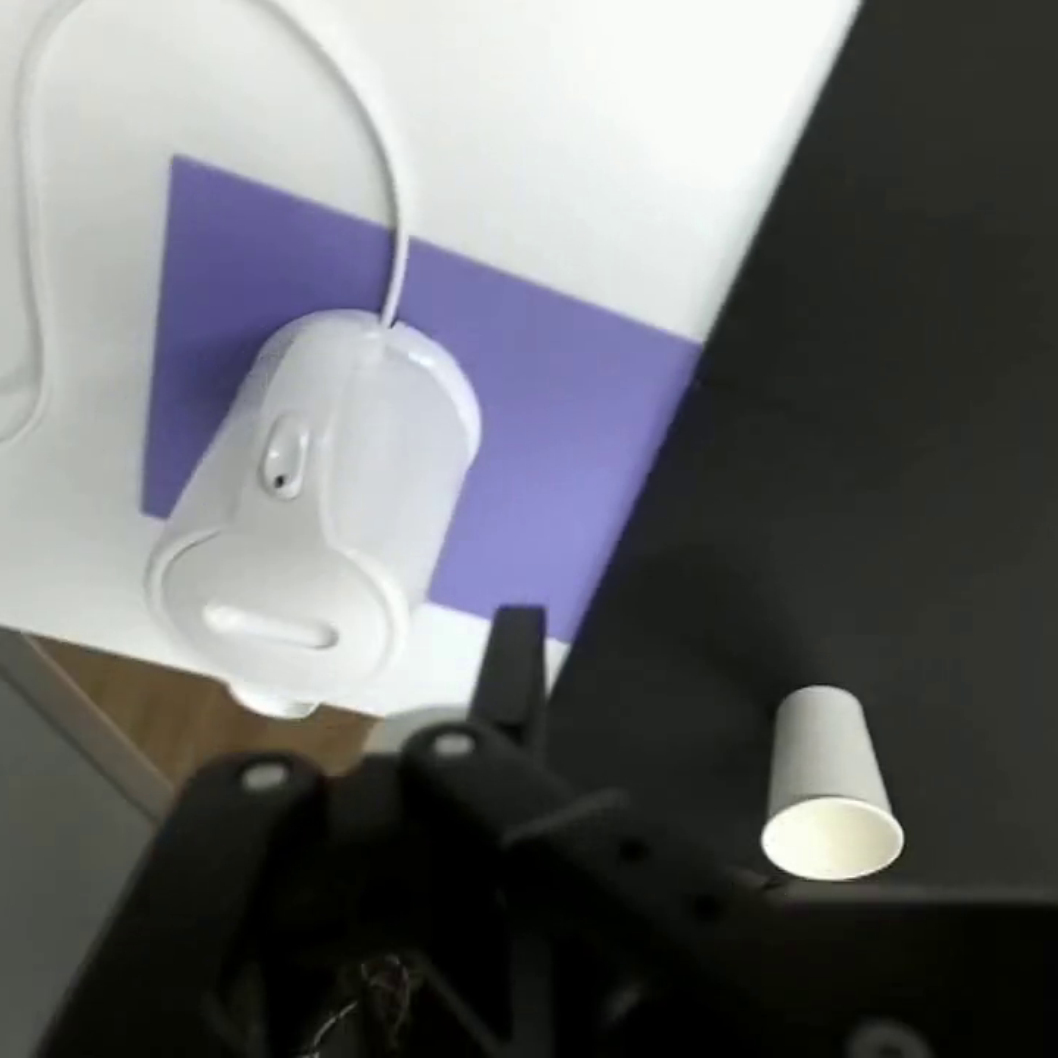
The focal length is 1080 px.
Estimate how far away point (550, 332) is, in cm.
59.7
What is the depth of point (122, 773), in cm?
207.8
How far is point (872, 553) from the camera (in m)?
0.679
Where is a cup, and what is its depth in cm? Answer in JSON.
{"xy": [828, 778], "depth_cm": 67.6}
